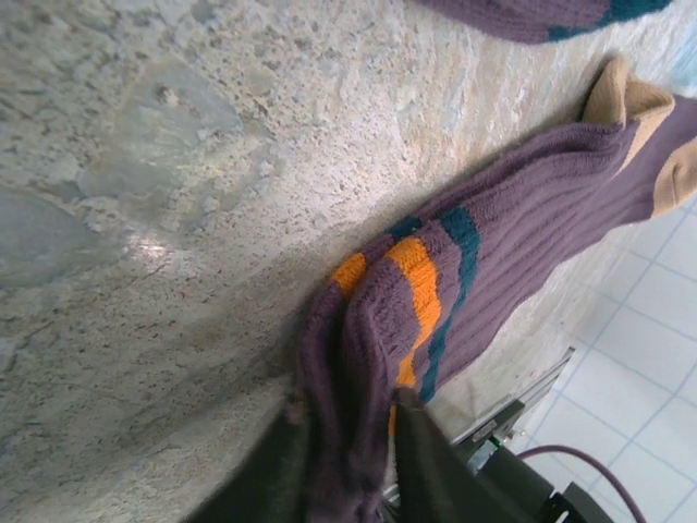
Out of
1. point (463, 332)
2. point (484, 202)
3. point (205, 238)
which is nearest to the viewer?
point (205, 238)

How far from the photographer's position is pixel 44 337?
0.060 m

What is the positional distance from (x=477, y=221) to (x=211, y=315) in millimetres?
74

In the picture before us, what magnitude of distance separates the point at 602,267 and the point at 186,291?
0.425m

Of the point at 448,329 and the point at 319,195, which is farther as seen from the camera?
the point at 448,329

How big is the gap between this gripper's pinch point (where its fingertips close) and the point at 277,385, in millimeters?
24

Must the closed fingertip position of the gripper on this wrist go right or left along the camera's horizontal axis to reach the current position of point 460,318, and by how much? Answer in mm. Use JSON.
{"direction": "right", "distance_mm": 39}

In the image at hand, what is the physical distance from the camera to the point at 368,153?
8.9cm

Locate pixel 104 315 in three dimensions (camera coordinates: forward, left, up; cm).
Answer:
(6.5, 3.8, -0.8)

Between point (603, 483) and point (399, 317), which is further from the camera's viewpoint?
point (603, 483)

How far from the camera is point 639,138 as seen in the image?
16.9cm

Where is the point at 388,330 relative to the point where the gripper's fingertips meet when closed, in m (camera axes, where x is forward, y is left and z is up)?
(0.004, -0.008, 0.017)

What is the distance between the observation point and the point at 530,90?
12.6 cm

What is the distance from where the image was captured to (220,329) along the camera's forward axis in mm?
85

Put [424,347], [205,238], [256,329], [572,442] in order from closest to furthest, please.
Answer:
1. [205,238]
2. [256,329]
3. [424,347]
4. [572,442]

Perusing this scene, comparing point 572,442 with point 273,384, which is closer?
point 273,384

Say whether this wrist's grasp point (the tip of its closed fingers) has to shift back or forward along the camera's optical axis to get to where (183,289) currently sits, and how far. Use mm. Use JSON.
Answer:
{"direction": "back", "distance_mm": 22}

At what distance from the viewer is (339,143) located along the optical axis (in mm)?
82

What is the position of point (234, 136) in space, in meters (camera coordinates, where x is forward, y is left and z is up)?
(0.066, 0.017, 0.020)

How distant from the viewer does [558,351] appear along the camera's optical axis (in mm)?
472

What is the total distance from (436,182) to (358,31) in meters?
0.050

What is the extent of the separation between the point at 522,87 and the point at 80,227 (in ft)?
0.382

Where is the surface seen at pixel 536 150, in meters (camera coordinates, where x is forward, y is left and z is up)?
(0.136, -0.060, 0.036)

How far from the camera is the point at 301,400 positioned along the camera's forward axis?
0.305 feet

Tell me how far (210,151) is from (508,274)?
0.126m

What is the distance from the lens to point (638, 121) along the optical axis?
16.0 cm

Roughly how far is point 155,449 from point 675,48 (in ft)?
0.911
